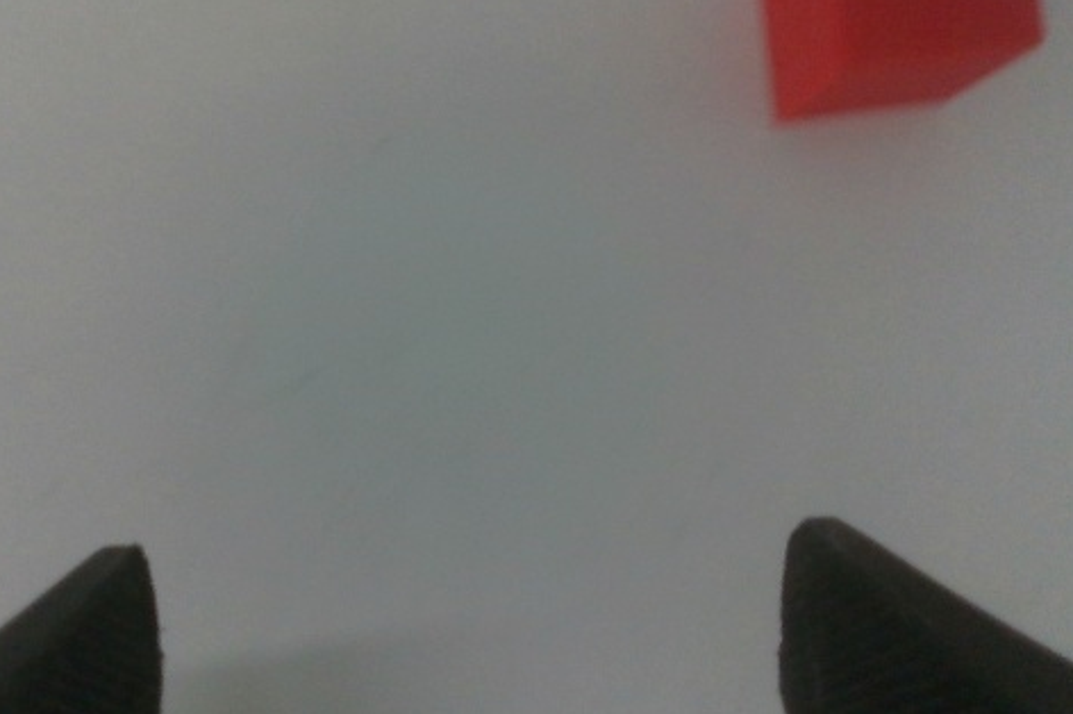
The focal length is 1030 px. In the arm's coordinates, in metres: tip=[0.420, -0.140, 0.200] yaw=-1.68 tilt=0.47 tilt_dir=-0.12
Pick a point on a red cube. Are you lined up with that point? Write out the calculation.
Red cube: pixel (899, 12)
Going straight down, the gripper lands at: (474, 504)
Error right in the picture ≈ 0.105 m
Error up in the picture ≈ 0.114 m
Picture right, in the arm's axes = (cos(yaw), sin(yaw)) = (cos(-1.68), sin(-1.68)) = (-0.109, -0.994)
Picture up, in the arm's axes = (-sin(yaw), cos(yaw)) = (0.994, -0.109)
Move = error right × picture right + error up × picture up = 0.105 × (-0.109, -0.994) + 0.114 × (0.994, -0.109) = (0.102, -0.117) m
Goal = tip + move = (0.420, -0.140) + (0.102, -0.117) = (0.522, -0.257) m
Distance to move = √(0.102² + (-0.117)²) = 0.155 m
Lined up (within 0.02 m)? 0.155 ≥ 0.02, so no
